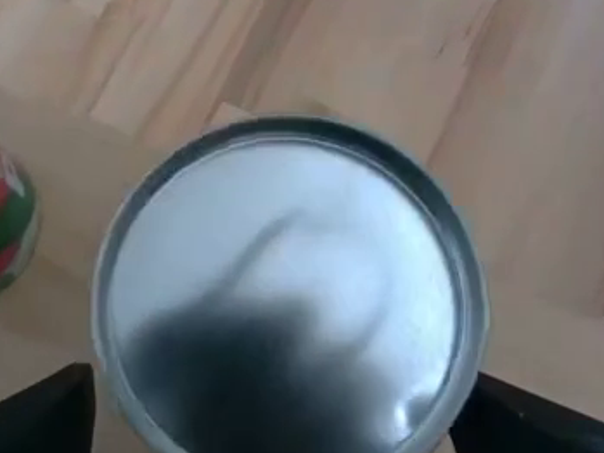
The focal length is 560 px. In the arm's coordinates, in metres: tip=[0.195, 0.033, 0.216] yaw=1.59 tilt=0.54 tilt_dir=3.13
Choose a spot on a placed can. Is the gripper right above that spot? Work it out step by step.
Placed can: pixel (284, 305)
Spot straight below the gripper: (284, 397)
Error right in the image ≈ -0.002 m
Error up in the image ≈ 0.015 m
Image right, in the arm's axes = (cos(yaw), sin(yaw)) = (cos(1.59), sin(1.59)) = (-0.019, 1.000)
Image up, in the arm's axes = (-sin(yaw), cos(yaw)) = (-1.000, -0.019)
Move = error right × image right + error up × image up = -0.002 × (-0.019, 1.000) + 0.015 × (-1.000, -0.019) = (-0.015, -0.002) m
Goal = tip + move = (0.195, 0.033) + (-0.015, -0.002) = (0.180, 0.031) m
Length of the move = √((-0.015)² + (-0.002)²) = 0.015 m
Lined up (within 0.02 m)? 0.015 < 0.02, so yes
